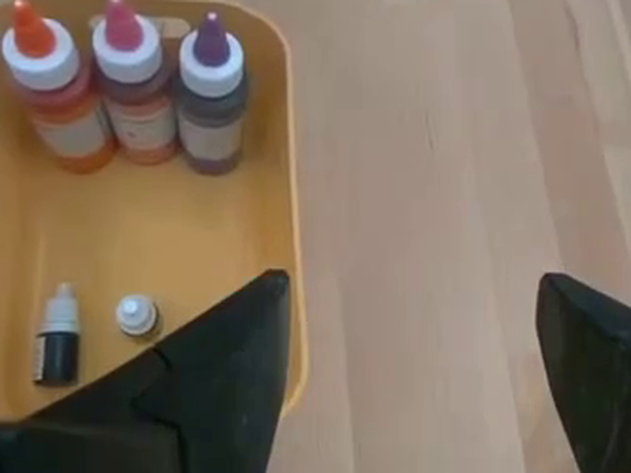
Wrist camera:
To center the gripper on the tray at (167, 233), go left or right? left
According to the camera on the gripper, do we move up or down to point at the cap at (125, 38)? up
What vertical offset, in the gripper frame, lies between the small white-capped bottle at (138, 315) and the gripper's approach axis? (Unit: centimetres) down: 8.8 centimetres
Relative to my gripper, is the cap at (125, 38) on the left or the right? left
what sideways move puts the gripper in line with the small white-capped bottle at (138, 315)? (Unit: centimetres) left: 11.2 centimetres
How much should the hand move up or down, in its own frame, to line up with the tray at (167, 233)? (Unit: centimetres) down: 7.5 centimetres
